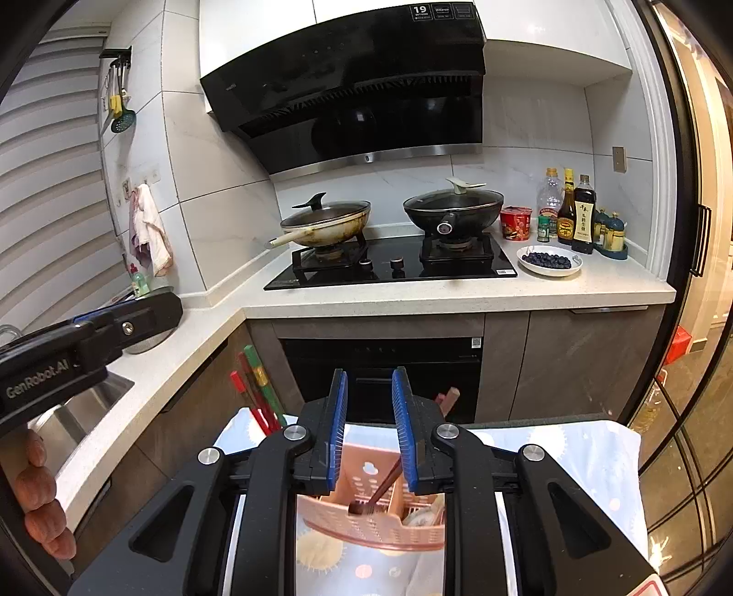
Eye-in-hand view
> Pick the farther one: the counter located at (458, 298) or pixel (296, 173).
That's pixel (296, 173).
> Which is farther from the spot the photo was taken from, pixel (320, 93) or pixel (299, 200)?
It's pixel (299, 200).
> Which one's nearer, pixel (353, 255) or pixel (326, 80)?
pixel (326, 80)
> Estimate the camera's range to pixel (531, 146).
Roughly 86.9 centimetres.
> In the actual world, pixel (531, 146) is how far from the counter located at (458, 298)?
I get 80.6 centimetres.
